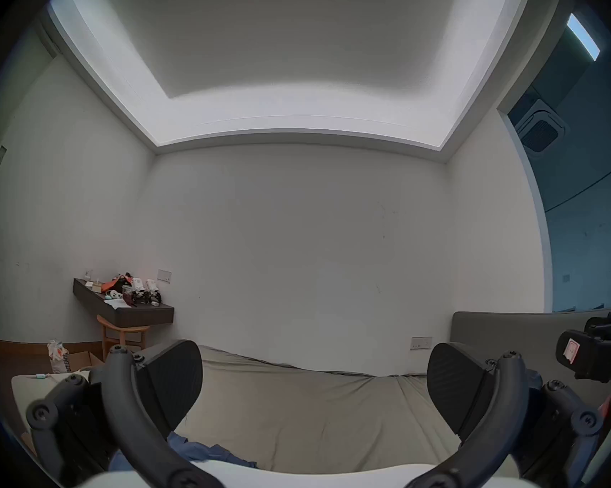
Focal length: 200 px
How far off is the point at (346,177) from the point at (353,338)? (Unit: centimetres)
About 128.4 cm.
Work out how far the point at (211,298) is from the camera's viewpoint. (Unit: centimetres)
Around 148.5 cm.
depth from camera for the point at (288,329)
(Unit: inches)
Estimated at 54.5 in.
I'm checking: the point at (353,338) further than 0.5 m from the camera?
Yes
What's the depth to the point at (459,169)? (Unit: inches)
It's 53.9 in away.
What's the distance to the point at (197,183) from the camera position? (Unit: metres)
About 1.768 m.
